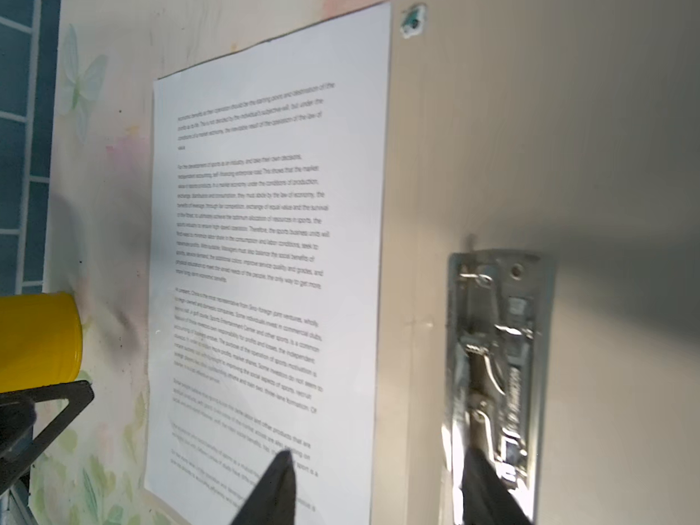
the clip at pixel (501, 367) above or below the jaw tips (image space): Above.
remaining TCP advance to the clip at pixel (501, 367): 5.2 centimeters.
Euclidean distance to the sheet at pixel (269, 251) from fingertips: 15.0 centimeters.
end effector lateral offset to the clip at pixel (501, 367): Right: 5.3 centimeters.
